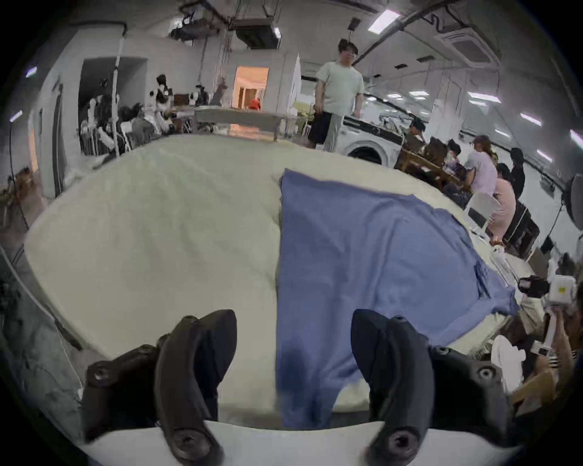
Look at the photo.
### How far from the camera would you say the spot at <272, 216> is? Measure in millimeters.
approximately 292 mm

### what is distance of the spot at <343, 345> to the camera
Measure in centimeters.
approximately 15.2 cm

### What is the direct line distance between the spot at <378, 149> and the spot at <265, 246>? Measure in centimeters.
approximately 146.2 cm

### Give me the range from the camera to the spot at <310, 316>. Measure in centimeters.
approximately 17.3 cm

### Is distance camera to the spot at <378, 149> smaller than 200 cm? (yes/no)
yes

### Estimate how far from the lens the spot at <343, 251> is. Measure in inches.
approximately 9.7 in

